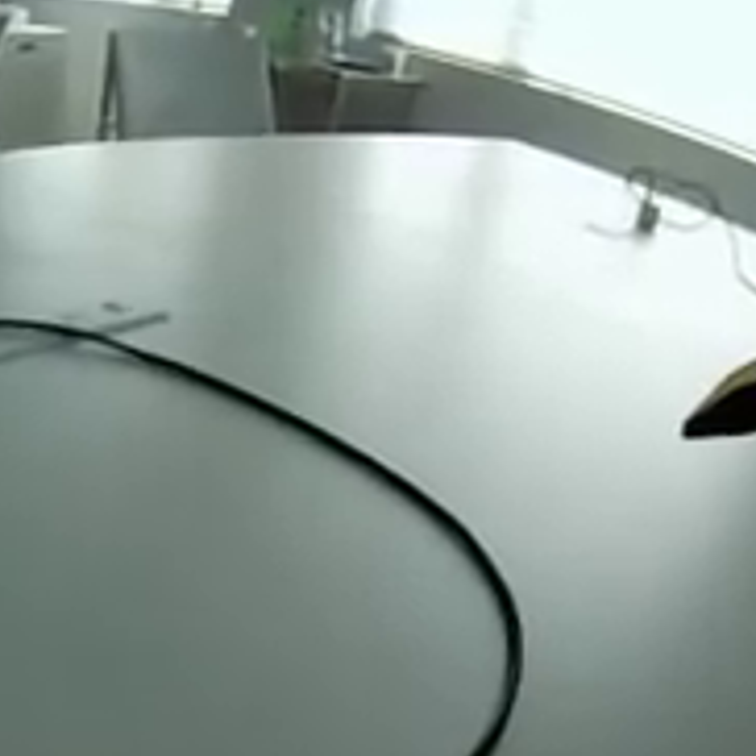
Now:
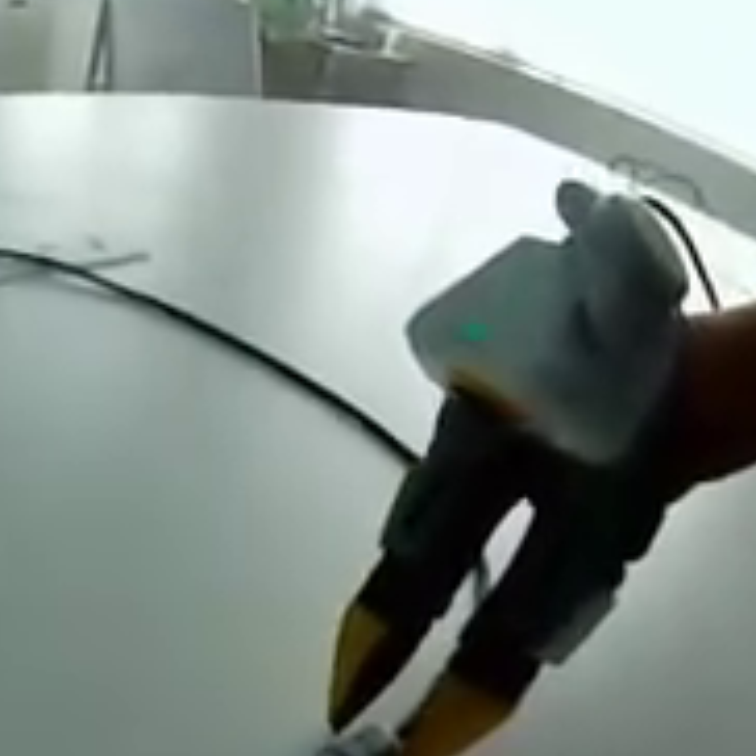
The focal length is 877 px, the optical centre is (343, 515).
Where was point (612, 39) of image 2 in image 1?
[620, 48]
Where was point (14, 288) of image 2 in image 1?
[36, 360]
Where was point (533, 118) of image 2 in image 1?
[546, 132]
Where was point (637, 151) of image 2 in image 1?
[652, 160]
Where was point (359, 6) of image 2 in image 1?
[365, 29]
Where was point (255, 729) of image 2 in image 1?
out of view
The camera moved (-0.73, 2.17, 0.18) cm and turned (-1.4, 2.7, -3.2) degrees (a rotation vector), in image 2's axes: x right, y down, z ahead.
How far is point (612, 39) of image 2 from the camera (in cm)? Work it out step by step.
In image 1: (620, 48)
Lens distortion: too large to triangulate
Depth by eye ≈ 229.6 cm
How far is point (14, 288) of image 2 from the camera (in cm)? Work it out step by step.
In image 1: (36, 360)
Lens distortion: too large to triangulate
Depth by eye ≈ 57.5 cm
